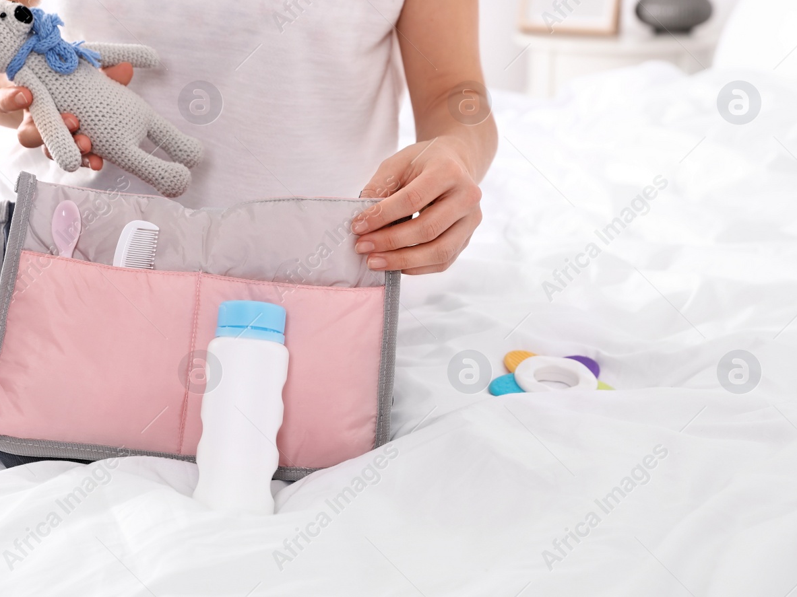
estimated width of the baby powder bottle ... 5.7 centimetres
estimated width of the blue knitted scarf on toy at (51, 47) ... 6.2 centimetres
the colorful teether ring at (554, 374) observed depth ... 101.9 centimetres
the baby powder bottle estimated length ... 15.1 centimetres
